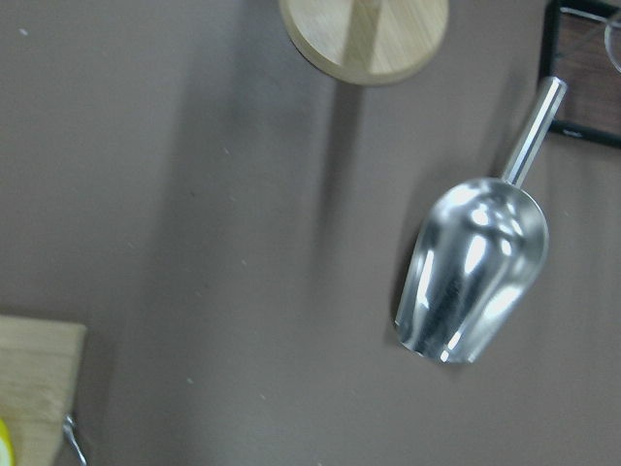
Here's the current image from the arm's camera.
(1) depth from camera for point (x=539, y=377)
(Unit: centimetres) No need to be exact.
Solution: approx. 37 cm
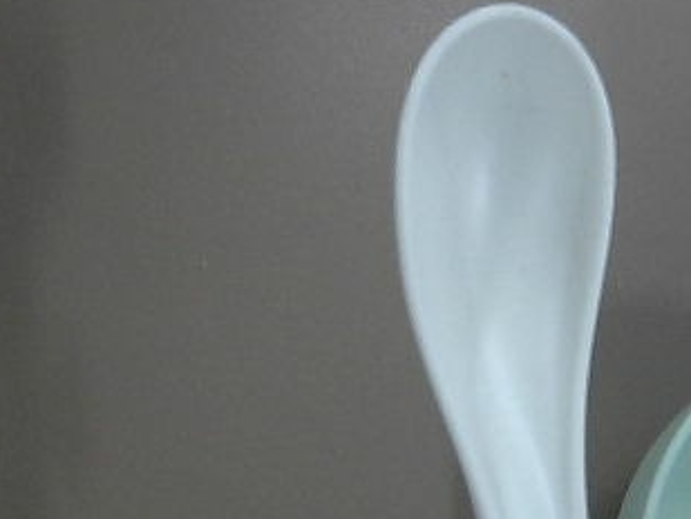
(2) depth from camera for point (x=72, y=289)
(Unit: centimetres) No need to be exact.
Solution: approx. 30 cm
